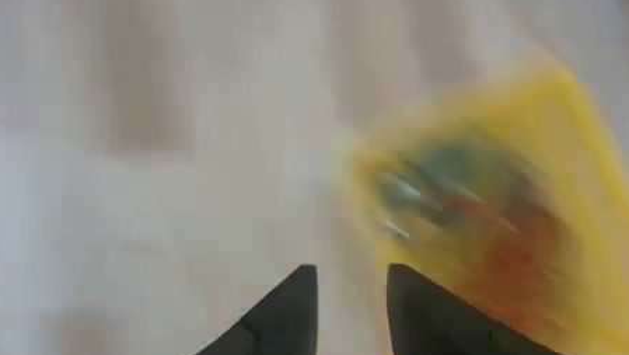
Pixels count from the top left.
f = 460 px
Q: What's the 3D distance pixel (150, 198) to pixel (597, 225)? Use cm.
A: 22.2
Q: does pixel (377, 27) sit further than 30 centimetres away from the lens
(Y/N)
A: N
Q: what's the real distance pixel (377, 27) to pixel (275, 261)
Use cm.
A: 14.1
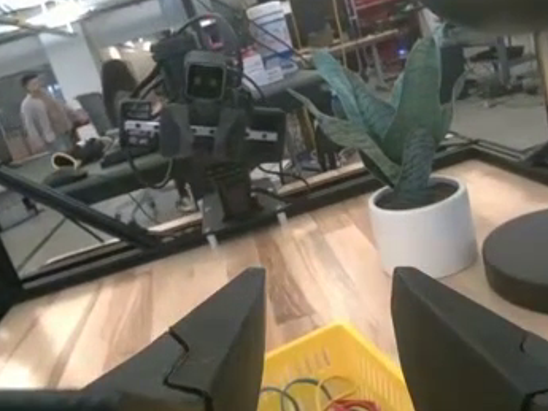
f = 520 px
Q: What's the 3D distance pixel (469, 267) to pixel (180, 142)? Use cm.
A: 32.2
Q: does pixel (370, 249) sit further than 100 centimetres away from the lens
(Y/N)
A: N
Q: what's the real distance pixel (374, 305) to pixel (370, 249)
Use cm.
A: 12.1
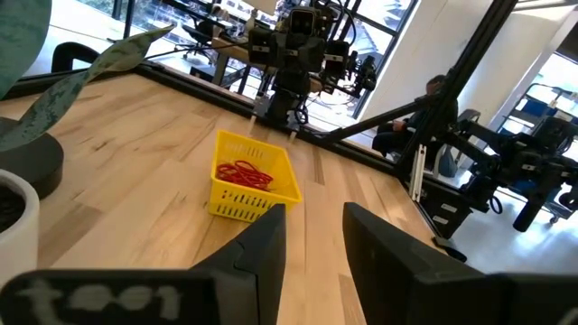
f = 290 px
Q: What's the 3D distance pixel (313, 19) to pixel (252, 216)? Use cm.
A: 39.2
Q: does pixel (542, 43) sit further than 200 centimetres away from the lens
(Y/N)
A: Y
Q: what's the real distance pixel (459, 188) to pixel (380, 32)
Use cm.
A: 349.9
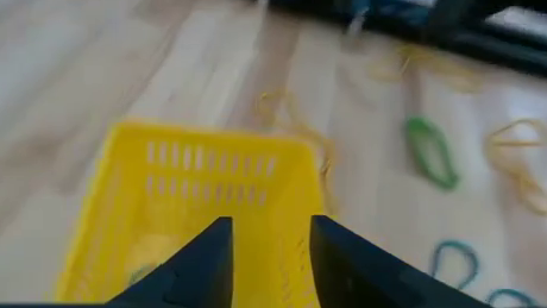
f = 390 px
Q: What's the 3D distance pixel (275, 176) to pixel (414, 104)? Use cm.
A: 20.9
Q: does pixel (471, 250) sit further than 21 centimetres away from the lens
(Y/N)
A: Y
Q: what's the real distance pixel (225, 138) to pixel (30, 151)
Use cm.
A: 14.7
